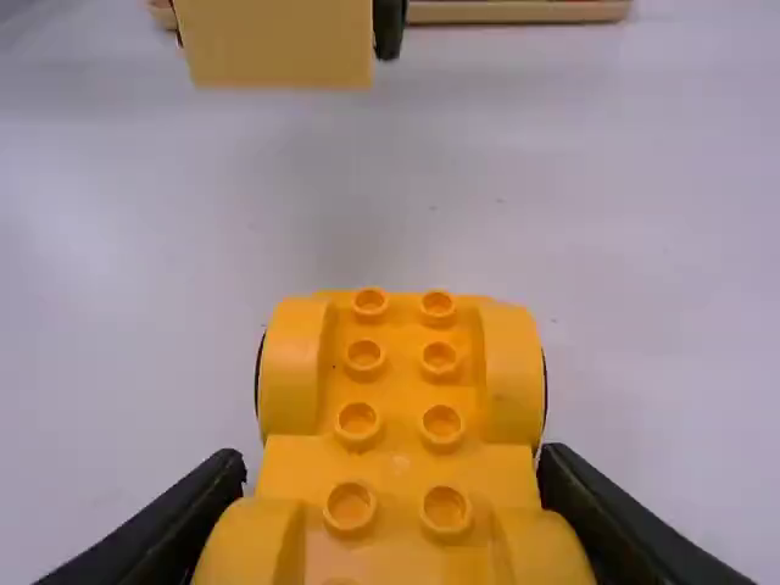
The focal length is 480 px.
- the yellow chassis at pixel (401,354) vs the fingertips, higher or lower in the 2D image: Higher.
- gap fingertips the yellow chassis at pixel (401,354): 0.9 in.
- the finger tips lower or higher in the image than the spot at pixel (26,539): Higher.
